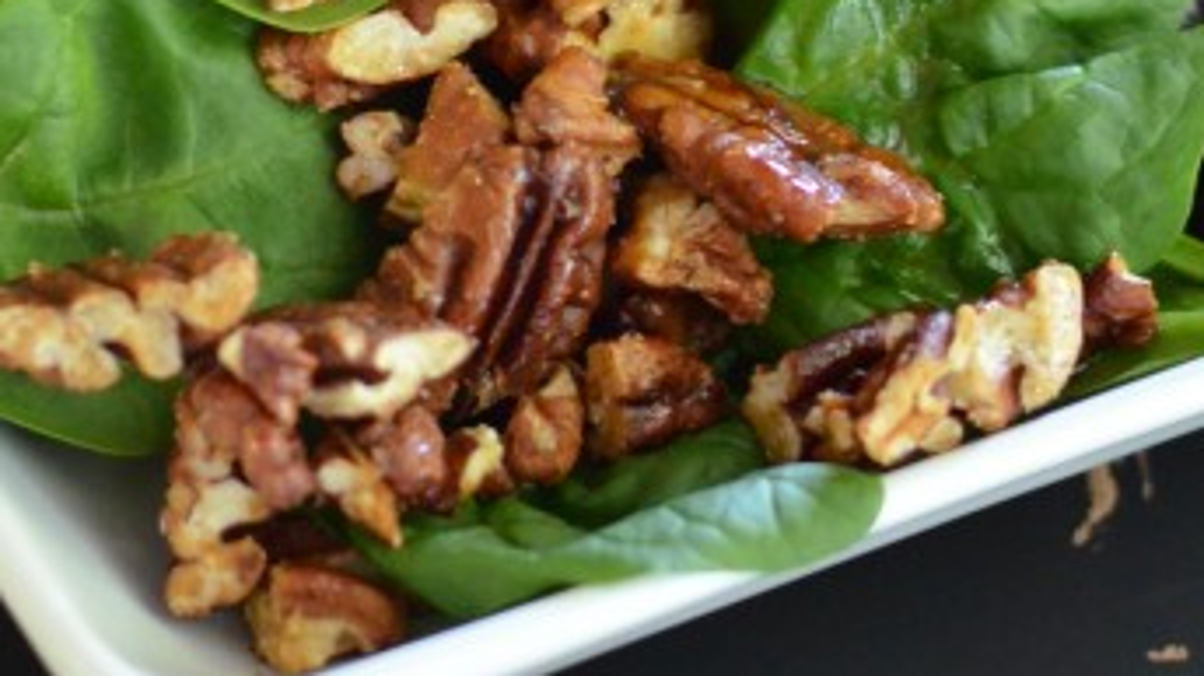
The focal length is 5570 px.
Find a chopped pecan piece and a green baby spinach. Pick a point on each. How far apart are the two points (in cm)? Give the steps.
Chopped pecan piece: pixel (922, 376), depth ~ 44.0 cm
Green baby spinach: pixel (43, 173), depth ~ 44.8 cm
Gap in the image plane ~ 7.1 cm
Depth gap = 44.8 - 44.0 = 0.8 cm
Distance = sqrt(gap in the image plane**2 + depth gap**2) = sqrt(7.1**2 + 0.8**2) = 7.1 cm
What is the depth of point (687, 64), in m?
0.46
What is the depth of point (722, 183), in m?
0.45
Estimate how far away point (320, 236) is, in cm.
45.3
